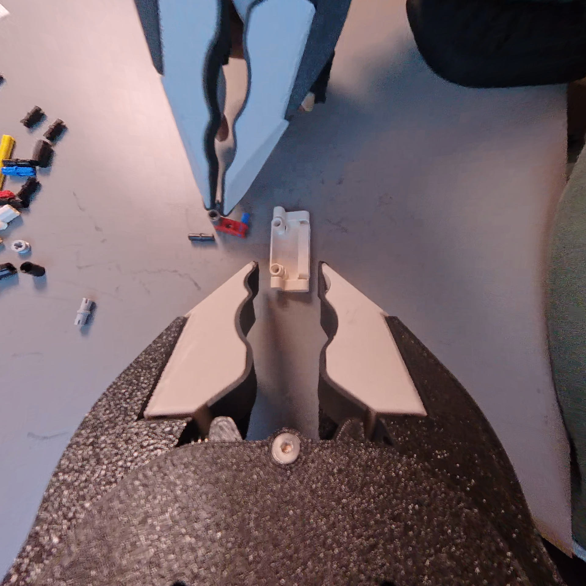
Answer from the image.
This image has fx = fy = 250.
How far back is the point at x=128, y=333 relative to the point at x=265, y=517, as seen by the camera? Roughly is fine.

0.11 m

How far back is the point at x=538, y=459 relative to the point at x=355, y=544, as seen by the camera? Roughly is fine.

0.12 m

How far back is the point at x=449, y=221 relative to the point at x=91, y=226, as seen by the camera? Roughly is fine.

0.03 m

